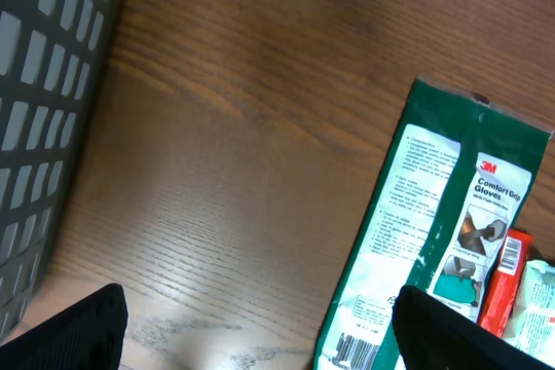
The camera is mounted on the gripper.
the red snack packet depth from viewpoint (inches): 11.9
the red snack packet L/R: right
